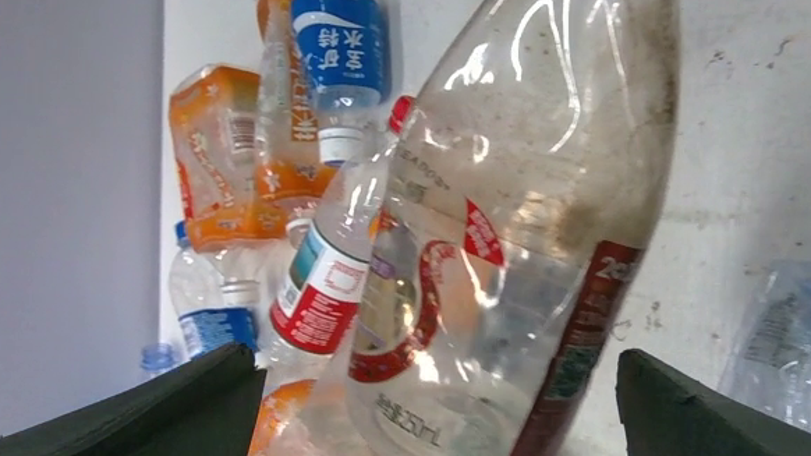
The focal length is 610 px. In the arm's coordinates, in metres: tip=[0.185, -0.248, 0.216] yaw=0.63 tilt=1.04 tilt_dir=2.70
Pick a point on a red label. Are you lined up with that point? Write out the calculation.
Red label: at (616, 258)
Going straight down, the gripper lands at: (434, 359)
Offset right in the image ≈ 0.048 m
Offset up in the image ≈ 0.025 m
Image right, in the arm's axes = (cos(yaw), sin(yaw)) = (cos(0.63), sin(0.63)) = (0.808, 0.589)
Image up, in the arm's axes = (-sin(yaw), cos(yaw)) = (-0.589, 0.808)
Move = offset right × image right + offset up × image up = 0.048 × (0.808, 0.589) + 0.025 × (-0.589, 0.808) = (0.024, 0.048) m
Goal = tip + move = (0.185, -0.248) + (0.024, 0.048) = (0.209, -0.200) m
Distance to move = √(0.024² + 0.048²) = 0.054 m
Lined up (within 0.02 m)? 0.054 ≥ 0.02, so no
